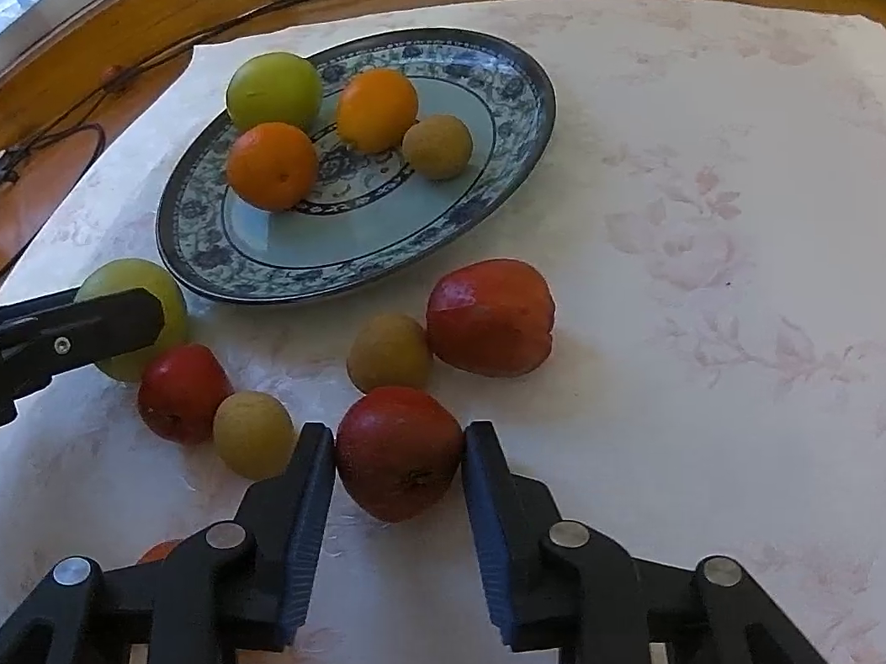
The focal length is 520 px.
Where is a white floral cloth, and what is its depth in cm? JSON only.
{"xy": [799, 238], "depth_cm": 13.3}
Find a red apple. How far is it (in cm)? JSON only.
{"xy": [182, 390], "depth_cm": 14.1}
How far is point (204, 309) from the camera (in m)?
0.193
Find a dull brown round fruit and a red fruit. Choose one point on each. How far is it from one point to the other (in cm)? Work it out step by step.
Dull brown round fruit: pixel (388, 352), depth ~ 13.5 cm
Red fruit: pixel (490, 314), depth ~ 12.4 cm
Offset across the image ~ 2.7 cm
Depth offset = 13.5 - 12.4 = 1.1 cm
Distance = sqrt(offset across the image**2 + depth offset**2) = sqrt(2.7**2 + 1.1**2) = 2.9 cm
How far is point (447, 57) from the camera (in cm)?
23.3
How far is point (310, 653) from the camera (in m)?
0.110
